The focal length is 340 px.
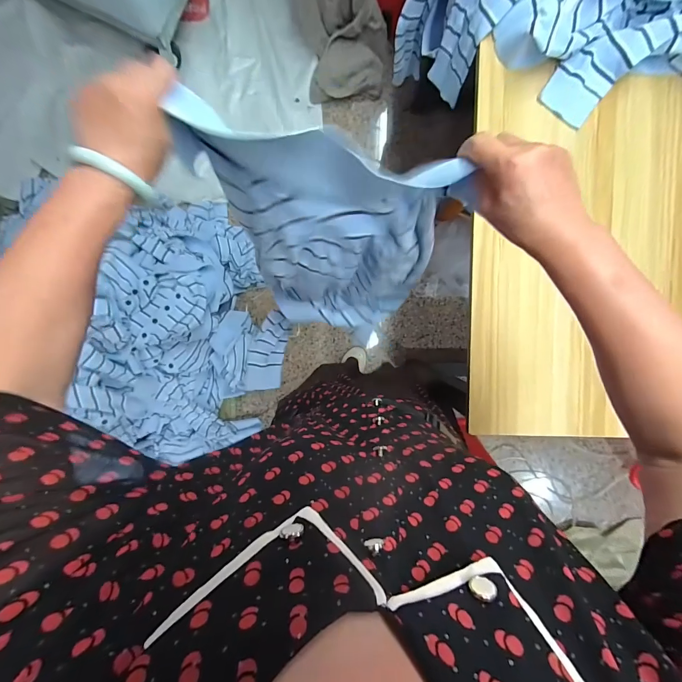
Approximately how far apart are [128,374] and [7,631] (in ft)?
3.08

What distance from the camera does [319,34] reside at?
1.18 m

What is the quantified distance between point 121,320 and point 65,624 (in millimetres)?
895

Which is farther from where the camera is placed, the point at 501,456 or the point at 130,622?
the point at 501,456

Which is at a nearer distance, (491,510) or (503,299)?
(491,510)

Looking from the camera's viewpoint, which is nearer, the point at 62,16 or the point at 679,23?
the point at 679,23

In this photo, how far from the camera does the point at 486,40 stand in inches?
22.18

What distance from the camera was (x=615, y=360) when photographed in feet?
0.86

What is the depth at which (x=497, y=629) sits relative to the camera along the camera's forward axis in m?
0.15

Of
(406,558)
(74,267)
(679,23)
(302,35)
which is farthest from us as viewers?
(302,35)

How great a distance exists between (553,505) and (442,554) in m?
1.48

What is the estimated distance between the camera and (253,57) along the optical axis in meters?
1.25

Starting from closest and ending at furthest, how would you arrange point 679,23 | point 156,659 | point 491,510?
point 156,659, point 491,510, point 679,23

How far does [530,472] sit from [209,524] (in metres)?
1.46

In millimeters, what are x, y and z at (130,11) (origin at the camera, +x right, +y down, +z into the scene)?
(-622, -975, 1009)

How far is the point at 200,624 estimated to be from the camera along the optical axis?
13.9 cm

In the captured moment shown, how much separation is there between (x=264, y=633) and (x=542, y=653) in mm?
115

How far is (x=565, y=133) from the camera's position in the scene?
1.870ft

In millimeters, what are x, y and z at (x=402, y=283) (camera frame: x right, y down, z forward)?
(108, -102, 605)

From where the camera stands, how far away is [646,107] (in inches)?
22.22

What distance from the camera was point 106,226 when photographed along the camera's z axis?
27.7cm

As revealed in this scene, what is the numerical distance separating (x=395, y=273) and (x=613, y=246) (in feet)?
0.96

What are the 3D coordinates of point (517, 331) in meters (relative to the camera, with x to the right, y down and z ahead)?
(0.298, -0.017, 0.578)
